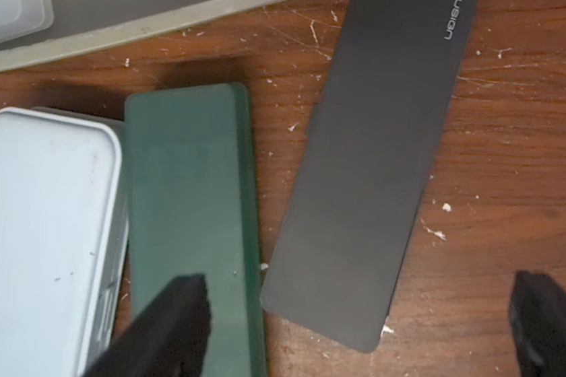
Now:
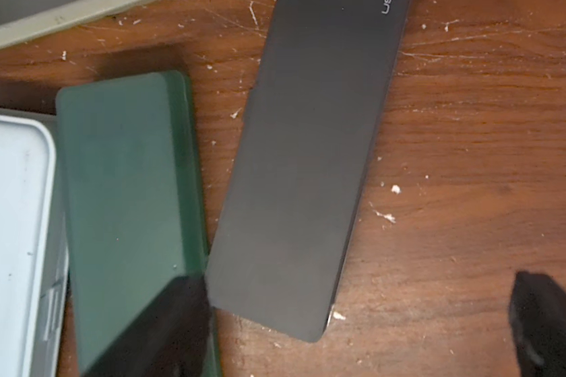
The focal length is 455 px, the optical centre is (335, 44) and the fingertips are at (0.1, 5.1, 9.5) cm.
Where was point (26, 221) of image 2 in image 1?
[90, 222]
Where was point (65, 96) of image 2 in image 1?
[133, 102]
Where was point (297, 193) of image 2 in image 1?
[357, 207]
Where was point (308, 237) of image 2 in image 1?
[366, 250]
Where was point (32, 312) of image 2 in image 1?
[90, 312]
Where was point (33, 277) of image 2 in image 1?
[93, 276]
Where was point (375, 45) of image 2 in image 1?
[438, 68]
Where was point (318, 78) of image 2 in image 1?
[381, 97]
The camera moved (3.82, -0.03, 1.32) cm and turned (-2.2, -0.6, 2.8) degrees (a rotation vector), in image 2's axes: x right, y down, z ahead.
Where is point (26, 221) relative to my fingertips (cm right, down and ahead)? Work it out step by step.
Same point in image 1: (90, 222)
Lens distortion: small
Corrected for the turn = (90, 222) rotated by (2.2, 0.6, -2.8) degrees = (108, 213)
Parallax in x = 108 - 26 = 82 px
Pixels from centre = 108 - 335 = -227 px
Depth = (focal length · move right - pixels from centre · move ahead) / parallax = (455 · 3.82 - (-227) · 1.32) / 82 = (1738.1 - (-299.64)) / 82 = 2037.74 / 82 = 24.9 cm
Right of the camera ≈ -17.1 cm
Down from the camera ≈ 9.1 cm
Offset = (right, down, depth) - fingertips = (-17.1, 9.1, 24.9) - (0.1, 5.1, 9.5) = (-17.2, 4.0, 15.4) cm
Between the fingers? no
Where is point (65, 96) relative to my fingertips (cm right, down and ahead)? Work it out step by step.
Same point in image 1: (133, 102)
Lens distortion: small
Corrected for the turn = (133, 102) rotated by (2.2, 0.6, -2.8) degrees = (142, 94)
Parallax in x = 142 - 65 = 77 px
Pixels from centre = 142 - 335 = -193 px
Depth = (focal length · move right - pixels from centre · move ahead) / parallax = (455 · 3.82 - (-193) · 1.32) / 77 = (1738.1 - (-254.76)) / 77 = 1992.86 / 77 = 25.9 cm
Right of the camera ≈ -15.5 cm
Down from the camera ≈ 2.8 cm
Offset = (right, down, depth) - fingertips = (-15.5, 2.8, 25.9) - (0.1, 5.1, 9.5) = (-15.6, -2.3, 16.4) cm
Between the fingers? no
